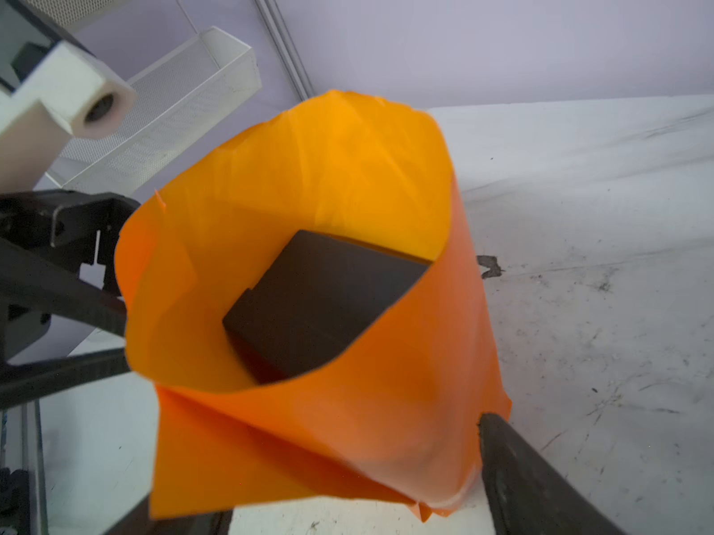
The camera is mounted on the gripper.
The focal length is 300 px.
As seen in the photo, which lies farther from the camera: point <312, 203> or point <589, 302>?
Point <589, 302>
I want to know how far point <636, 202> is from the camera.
27.3 centimeters
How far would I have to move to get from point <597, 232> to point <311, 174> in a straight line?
26.3 centimeters
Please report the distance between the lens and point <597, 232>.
27.0 centimeters
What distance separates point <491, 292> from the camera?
27.5 centimeters
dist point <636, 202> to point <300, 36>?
64.6 centimeters
